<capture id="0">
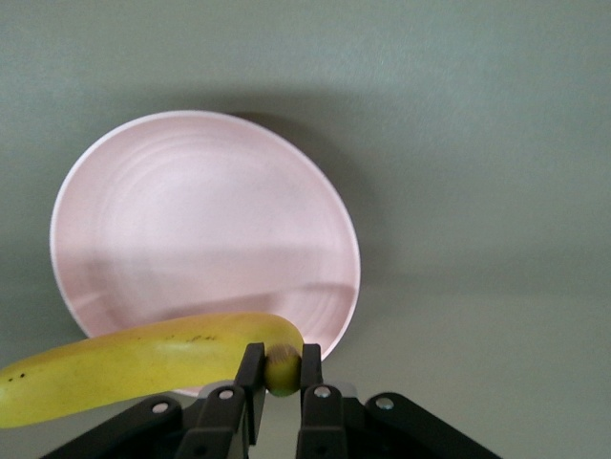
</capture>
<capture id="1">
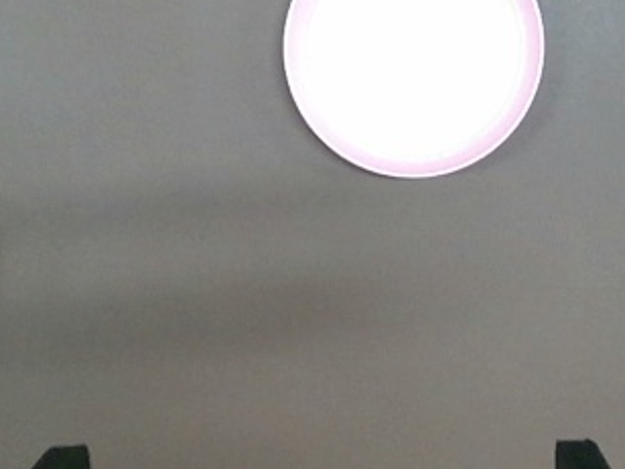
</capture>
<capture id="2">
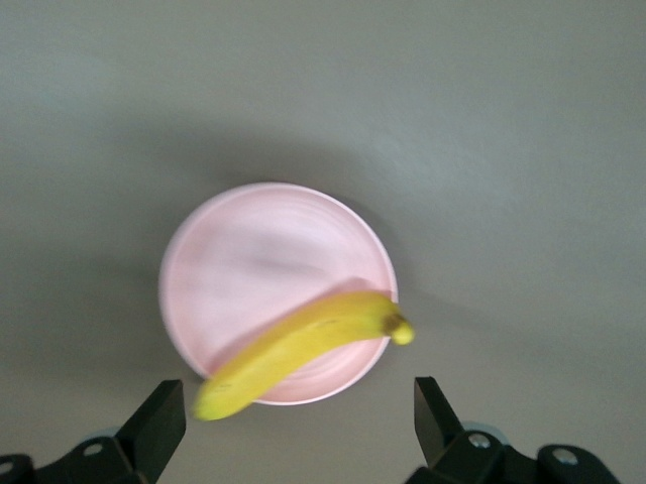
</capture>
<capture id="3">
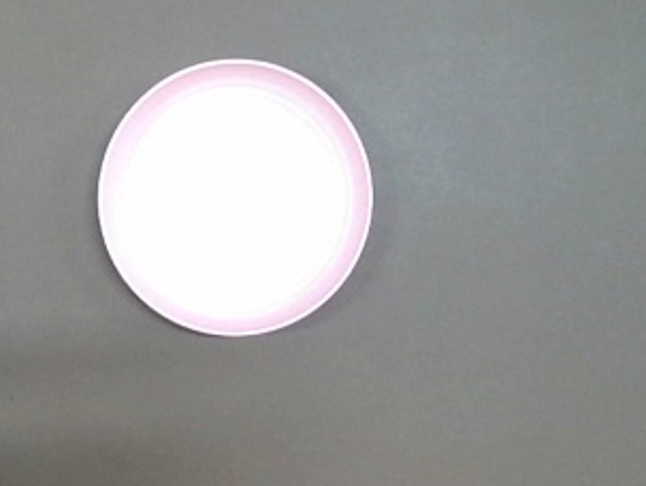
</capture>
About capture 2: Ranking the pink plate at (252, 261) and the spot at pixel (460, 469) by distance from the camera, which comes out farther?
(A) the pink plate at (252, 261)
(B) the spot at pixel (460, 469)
(A) the pink plate at (252, 261)
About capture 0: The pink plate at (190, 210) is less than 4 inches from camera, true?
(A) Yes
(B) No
(B) No
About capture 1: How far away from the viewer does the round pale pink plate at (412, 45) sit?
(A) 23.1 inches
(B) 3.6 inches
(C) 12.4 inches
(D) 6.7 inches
(A) 23.1 inches
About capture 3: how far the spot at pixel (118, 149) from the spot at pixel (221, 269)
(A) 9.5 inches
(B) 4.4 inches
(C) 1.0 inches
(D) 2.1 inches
(B) 4.4 inches
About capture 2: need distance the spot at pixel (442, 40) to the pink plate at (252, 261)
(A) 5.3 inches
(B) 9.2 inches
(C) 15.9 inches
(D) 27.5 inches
(B) 9.2 inches
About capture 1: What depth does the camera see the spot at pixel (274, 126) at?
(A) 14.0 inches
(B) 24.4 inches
(B) 24.4 inches
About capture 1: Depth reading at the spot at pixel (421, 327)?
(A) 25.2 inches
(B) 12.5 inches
(A) 25.2 inches
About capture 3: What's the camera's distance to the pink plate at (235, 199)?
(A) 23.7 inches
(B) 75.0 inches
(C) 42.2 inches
(A) 23.7 inches
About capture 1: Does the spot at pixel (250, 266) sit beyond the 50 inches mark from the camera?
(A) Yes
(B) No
(B) No
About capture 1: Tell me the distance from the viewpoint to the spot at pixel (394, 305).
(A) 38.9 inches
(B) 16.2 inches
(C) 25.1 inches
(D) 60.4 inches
(C) 25.1 inches
